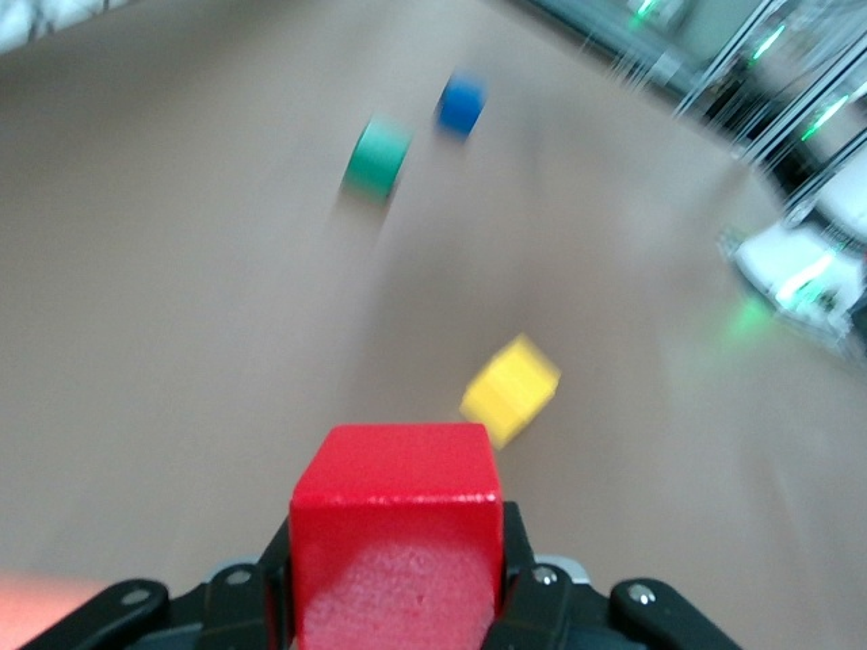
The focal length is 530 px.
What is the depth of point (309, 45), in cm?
74.9
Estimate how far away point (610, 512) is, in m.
0.438
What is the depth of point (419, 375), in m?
0.447
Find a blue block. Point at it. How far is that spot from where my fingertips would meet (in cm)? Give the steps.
Where the fingertips would meet: pixel (404, 529), depth ≈ 16.4 cm
Blue block: pixel (462, 102), depth ≈ 71.0 cm
Ahead = object depth − fingertip depth = 71.0 − 16.4 = 54.6 cm
Right of the fingertips ≈ 4.4 cm
Down from the fingertips ≈ -37.3 cm
Straight-line distance = √(ahead² + right² + down²) = √(54.6² + 4.4² + (-37.3)²) = 66.3 cm
